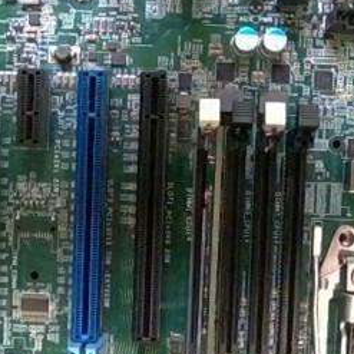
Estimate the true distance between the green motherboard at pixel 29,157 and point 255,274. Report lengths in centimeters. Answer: Somewhere around 9 centimeters.
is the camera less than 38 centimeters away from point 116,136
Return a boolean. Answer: true
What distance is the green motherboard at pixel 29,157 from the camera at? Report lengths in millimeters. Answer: Its depth is about 195 millimeters.
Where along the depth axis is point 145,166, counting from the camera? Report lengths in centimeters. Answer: 19 centimeters, roughly.
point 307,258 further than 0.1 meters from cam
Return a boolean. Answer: true
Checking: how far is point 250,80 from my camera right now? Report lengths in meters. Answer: Point 250,80 sits about 0.20 meters away.
